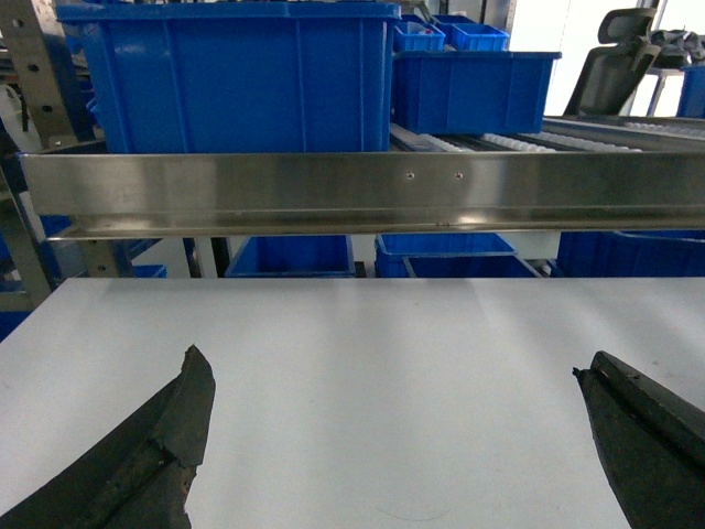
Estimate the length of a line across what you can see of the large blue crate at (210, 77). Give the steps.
Physical size ≈ 32.5 cm
Edges: (90, 77), (390, 77)
Size in the image = 390 − 90 = 300 px
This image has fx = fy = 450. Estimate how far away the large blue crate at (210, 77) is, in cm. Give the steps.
Depth = focal length × physical size ÷ size in the image = 450 × 32.5 ÷ 300 = 48.8 cm
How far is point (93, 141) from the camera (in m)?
0.615
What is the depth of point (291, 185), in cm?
51.7
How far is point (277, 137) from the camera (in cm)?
50.7
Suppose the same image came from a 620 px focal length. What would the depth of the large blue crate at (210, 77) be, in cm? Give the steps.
Depth = focal length × physical size ÷ size in the image = 620 × 32.5 ÷ 300 = 67.2 cm
